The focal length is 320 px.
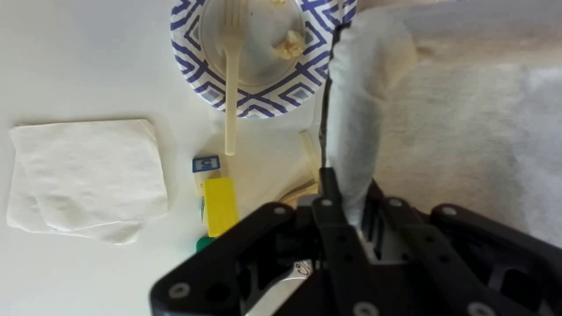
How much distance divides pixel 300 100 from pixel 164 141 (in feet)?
0.486

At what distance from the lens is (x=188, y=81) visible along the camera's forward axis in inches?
11.11

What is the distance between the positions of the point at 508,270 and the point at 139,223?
14.41 inches

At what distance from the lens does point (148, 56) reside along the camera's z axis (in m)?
0.295

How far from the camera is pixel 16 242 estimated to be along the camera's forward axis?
350 millimetres

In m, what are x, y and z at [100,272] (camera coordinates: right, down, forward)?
(-0.225, 0.140, 0.397)

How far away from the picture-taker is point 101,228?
365 mm

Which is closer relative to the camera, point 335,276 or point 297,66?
point 335,276

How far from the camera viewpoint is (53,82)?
11.22 inches

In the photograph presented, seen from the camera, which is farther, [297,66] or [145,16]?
[297,66]

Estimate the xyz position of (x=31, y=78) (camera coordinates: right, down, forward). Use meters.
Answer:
(-0.218, -0.070, 0.279)

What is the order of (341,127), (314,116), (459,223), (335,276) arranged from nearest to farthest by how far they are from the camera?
1. (335,276)
2. (459,223)
3. (341,127)
4. (314,116)

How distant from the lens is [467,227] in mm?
111

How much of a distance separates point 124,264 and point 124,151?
6.34 inches

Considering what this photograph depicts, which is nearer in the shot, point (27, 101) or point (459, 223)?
point (459, 223)

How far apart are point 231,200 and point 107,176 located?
132mm

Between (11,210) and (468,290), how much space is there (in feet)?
1.346

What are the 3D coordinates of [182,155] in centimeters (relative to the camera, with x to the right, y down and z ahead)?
(-10.9, -0.4, 35.1)

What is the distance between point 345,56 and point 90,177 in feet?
1.006

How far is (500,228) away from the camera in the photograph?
0.362 ft

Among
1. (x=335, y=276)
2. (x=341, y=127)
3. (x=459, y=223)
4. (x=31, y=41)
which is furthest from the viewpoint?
(x=31, y=41)

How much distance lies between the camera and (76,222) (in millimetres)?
352

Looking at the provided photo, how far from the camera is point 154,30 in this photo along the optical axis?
0.286 meters
